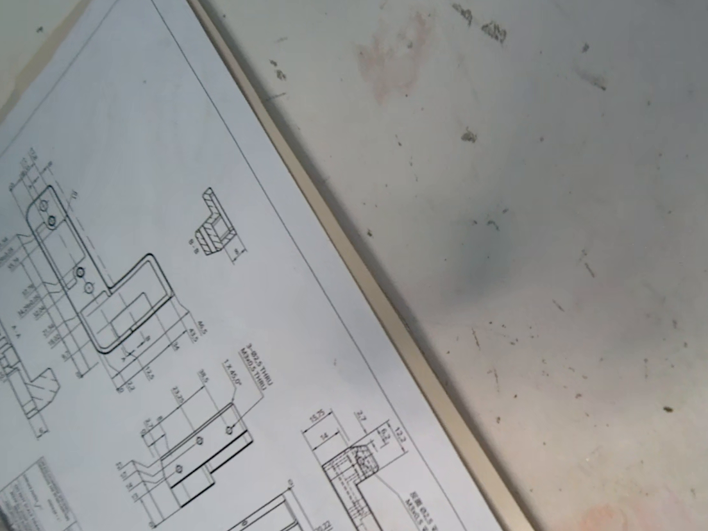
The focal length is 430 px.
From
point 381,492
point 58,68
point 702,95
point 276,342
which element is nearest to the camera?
point 702,95

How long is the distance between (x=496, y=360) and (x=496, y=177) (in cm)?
5.8

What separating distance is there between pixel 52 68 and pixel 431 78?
17.0 cm

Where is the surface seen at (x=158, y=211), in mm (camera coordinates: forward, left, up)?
(204, 75, 18)

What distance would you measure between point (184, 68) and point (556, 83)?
0.145 meters

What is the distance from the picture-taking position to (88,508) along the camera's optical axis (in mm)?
214

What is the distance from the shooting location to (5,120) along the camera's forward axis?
24.3 cm

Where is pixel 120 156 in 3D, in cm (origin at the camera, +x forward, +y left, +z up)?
(21.4, 9.2, 4.0)

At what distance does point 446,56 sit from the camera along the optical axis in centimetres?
15.3

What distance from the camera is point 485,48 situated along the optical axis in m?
0.147

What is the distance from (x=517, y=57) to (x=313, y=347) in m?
0.120

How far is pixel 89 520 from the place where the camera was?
214mm

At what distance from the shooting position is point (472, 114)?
148 millimetres

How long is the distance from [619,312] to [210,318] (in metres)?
0.155

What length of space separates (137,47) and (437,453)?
19.3 centimetres

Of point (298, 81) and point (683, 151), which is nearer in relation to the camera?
point (683, 151)

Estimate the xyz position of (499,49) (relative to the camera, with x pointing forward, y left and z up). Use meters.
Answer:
(0.145, -0.049, 0.067)

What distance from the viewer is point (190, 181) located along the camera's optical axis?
0.198m

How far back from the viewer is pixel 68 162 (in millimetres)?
226

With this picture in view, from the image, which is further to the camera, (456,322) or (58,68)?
(58,68)

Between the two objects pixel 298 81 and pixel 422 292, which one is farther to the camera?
pixel 298 81

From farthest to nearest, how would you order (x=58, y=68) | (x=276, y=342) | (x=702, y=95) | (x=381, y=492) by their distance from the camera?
(x=58, y=68), (x=276, y=342), (x=381, y=492), (x=702, y=95)

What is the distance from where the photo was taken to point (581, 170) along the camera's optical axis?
0.130m
